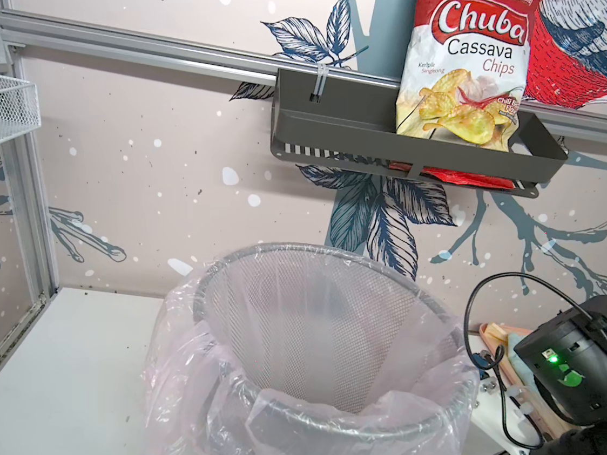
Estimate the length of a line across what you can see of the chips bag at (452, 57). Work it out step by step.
True span ≈ 16.1 cm
Opposite edges: (408, 49), (526, 71)
Span in the image = √((526 - 408)² + (71 - 49)²) = 120 px
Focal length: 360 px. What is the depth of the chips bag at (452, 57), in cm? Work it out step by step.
Depth = focal length × true span / span in the image = 360 × 16.1 / 120 = 48.3 cm
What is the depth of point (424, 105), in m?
0.520
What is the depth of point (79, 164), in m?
0.643
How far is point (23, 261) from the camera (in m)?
0.689
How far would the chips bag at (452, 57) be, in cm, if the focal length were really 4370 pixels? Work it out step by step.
Depth = focal length × true span / span in the image = 4370 × 16.1 / 120 = 586.3 cm
